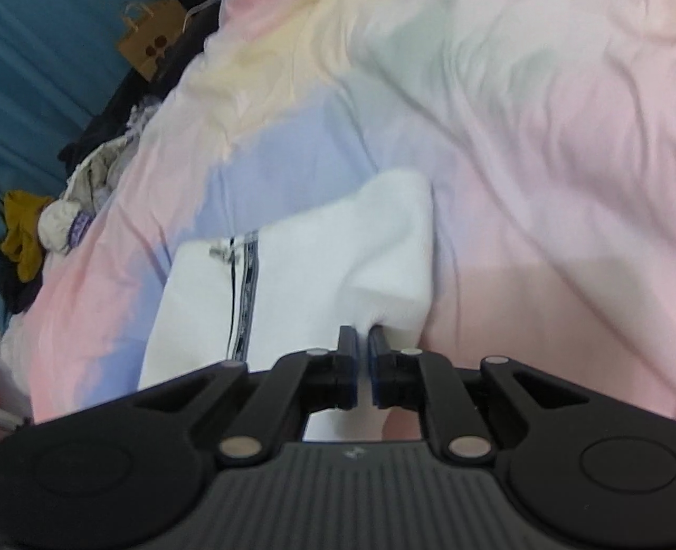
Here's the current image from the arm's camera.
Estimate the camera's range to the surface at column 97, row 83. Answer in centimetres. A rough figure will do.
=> about 126 cm
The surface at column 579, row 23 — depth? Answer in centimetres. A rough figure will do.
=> about 17 cm
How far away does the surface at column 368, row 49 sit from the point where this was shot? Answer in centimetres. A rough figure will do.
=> about 29 cm
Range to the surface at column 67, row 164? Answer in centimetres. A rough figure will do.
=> about 102 cm
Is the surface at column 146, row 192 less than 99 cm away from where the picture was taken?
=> yes
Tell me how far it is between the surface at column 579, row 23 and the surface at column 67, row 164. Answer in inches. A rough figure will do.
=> about 53 in
